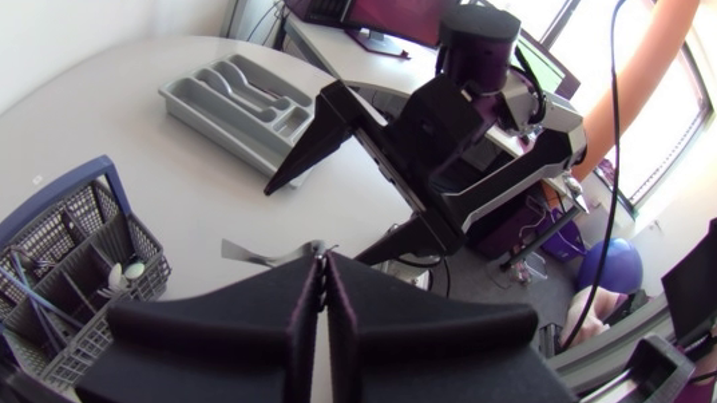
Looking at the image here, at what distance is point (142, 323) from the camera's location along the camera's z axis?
0.037m

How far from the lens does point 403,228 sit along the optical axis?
0.210 meters

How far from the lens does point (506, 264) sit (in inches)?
75.59

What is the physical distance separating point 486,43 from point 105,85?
2.498 feet

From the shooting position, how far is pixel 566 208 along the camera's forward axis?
167.3cm

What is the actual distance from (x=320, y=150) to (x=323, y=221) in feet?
1.156

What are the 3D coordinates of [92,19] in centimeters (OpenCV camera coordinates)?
(-66.9, -46.1, 44.1)

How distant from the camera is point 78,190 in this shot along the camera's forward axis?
250mm

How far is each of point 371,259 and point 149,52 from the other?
844 millimetres

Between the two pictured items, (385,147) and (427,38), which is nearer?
(385,147)

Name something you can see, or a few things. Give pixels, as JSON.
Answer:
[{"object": "organizer", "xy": [234, 99]}]

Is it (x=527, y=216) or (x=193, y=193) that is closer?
(x=193, y=193)

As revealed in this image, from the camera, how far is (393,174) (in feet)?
0.740

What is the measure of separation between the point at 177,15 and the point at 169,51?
0.285 meters

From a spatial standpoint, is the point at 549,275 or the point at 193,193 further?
the point at 549,275

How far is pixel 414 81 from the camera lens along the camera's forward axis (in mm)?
1287

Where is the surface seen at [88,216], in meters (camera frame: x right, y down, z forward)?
(-0.359, 0.029, 0.289)

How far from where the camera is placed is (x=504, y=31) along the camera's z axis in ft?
0.569
